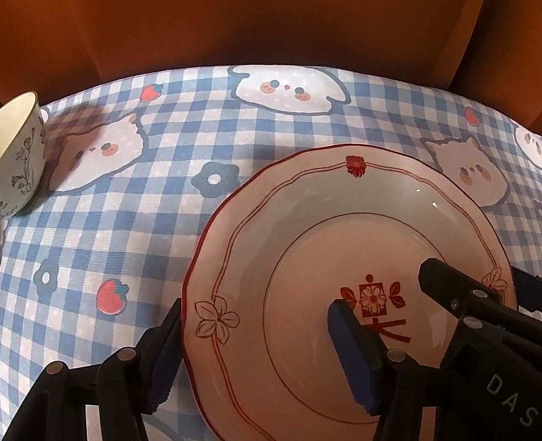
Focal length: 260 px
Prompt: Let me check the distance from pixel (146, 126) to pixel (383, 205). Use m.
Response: roughly 0.193 m

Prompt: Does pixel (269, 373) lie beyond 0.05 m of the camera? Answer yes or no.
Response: yes

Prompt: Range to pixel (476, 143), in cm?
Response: roughly 20.6 cm

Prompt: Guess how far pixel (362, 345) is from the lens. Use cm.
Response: roughly 7.9 cm

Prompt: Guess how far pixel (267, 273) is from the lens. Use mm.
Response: roughly 125 mm

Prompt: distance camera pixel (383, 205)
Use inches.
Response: roughly 5.6 in

